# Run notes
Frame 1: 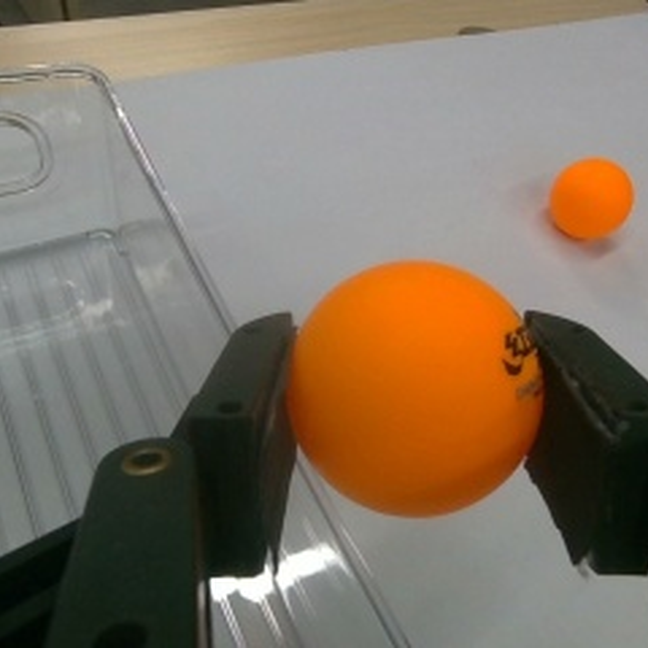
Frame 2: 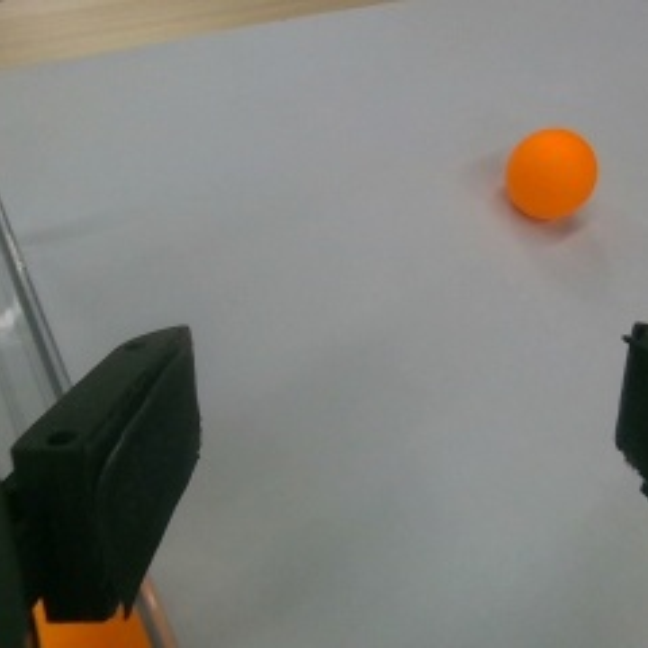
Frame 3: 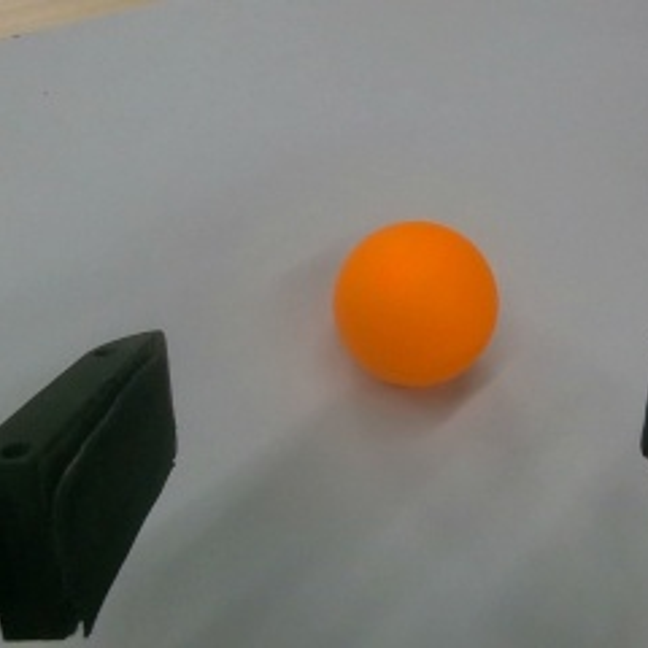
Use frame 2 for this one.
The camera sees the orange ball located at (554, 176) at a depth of 25.1 cm.
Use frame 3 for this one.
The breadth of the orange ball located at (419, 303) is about 3.8 cm.
